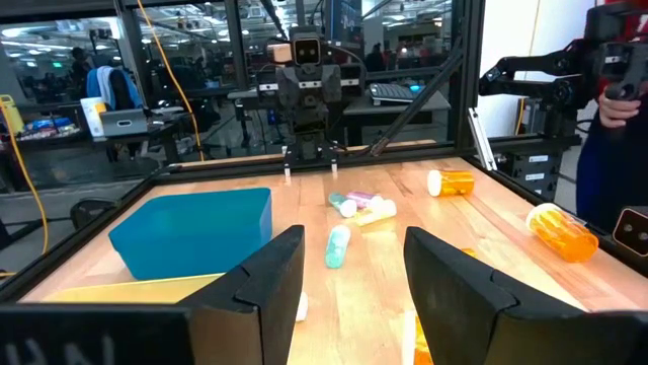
1. If you stood where the camera is, facing the same way, which way, right or left, would you turn your head to look straight at the orange bottle @ x=552, y=223?
right
2. Which edge of the orange bottle @ x=552, y=223, right or left as the camera sees it, should a person grab to hold it at the end nearest the gripper?
left
